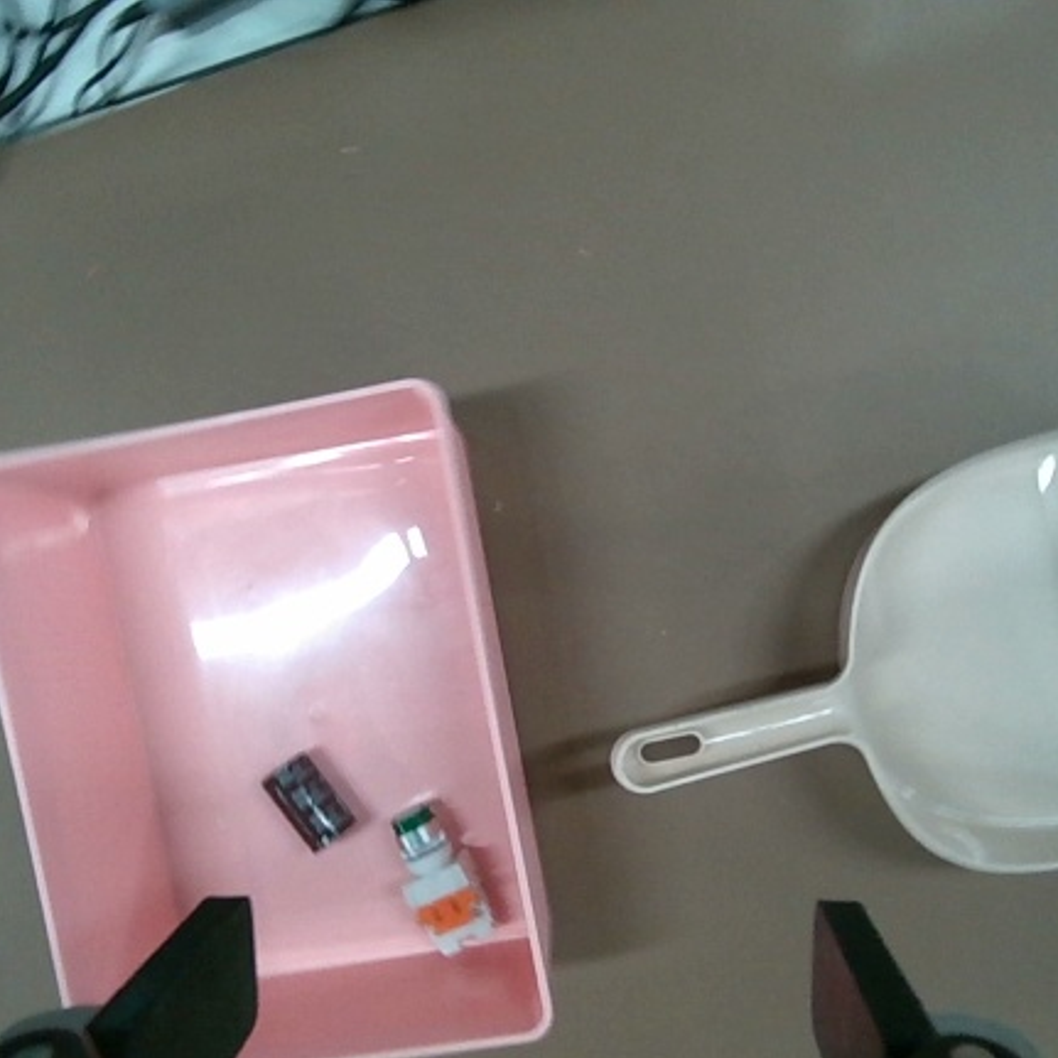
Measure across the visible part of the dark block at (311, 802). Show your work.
Real size ≈ 5.3 cm
Opposite edges: (282, 764), (338, 838)
Apparent size = √((338 − 282)² + (838 − 764)²) = 93 px
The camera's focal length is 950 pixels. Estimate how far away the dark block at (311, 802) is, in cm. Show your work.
Depth = focal length × real size ÷ apparent size = 950 × 5.3 ÷ 93 = 54.1 cm
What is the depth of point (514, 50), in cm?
52.0
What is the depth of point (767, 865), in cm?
54.8
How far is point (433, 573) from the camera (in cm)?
54.1
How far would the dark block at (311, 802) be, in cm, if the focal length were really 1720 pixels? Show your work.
Depth = focal length × real size ÷ apparent size = 1720 × 5.3 ÷ 93 = 98.0 cm
